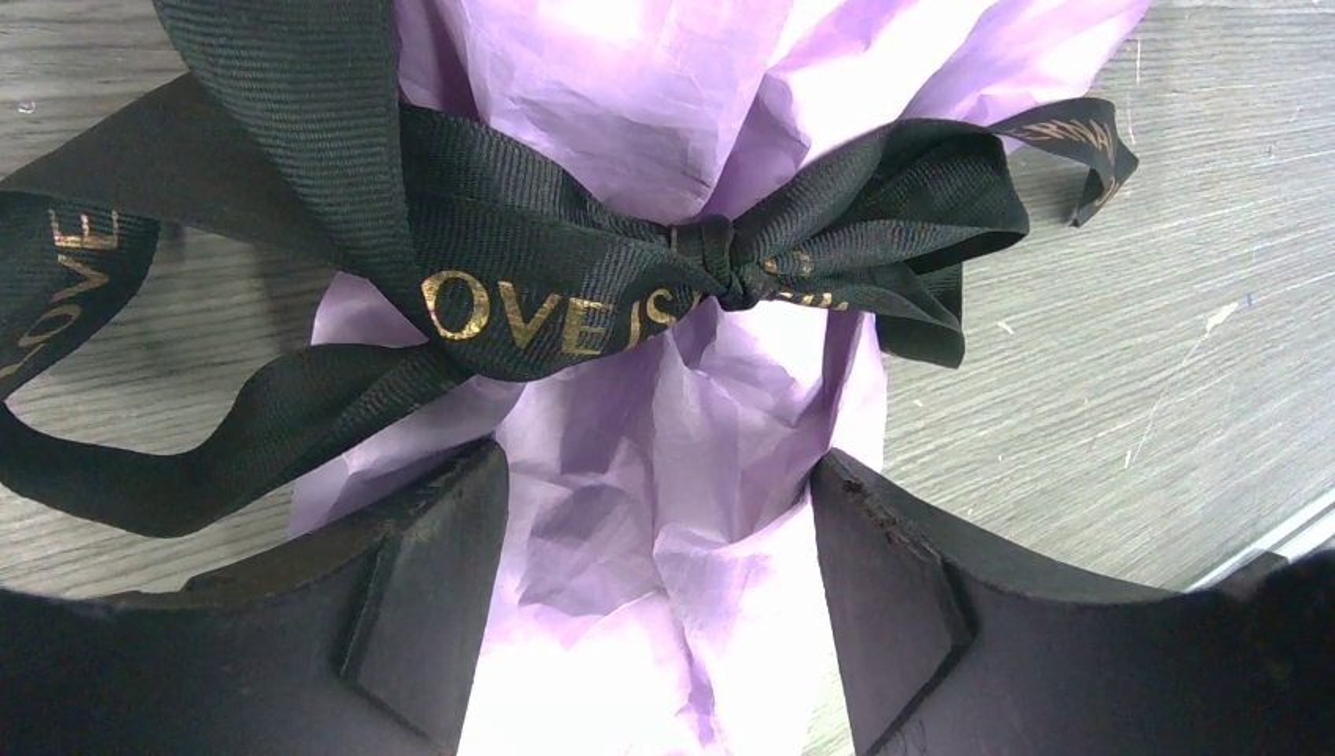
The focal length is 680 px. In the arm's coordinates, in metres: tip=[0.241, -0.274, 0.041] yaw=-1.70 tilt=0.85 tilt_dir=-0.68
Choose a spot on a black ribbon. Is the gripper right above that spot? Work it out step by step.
Black ribbon: pixel (276, 153)
Going straight down, the gripper lands at: (656, 463)
Gap right in the image ≈ -0.069 m
Gap up in the image ≈ 0.056 m
Image right, in the arm's axes = (cos(yaw), sin(yaw)) = (cos(-1.70), sin(-1.70)) = (-0.129, -0.992)
Image up, in the arm's axes = (-sin(yaw), cos(yaw)) = (0.992, -0.129)
Move = gap right × image right + gap up × image up = -0.069 × (-0.129, -0.992) + 0.056 × (0.992, -0.129) = (0.064, 0.061) m
Goal = tip + move = (0.241, -0.274) + (0.064, 0.061) = (0.305, -0.213) m
Distance to move = √(0.064² + 0.061²) = 0.088 m
Lined up (within 0.02 m)? 0.088 ≥ 0.02, so no
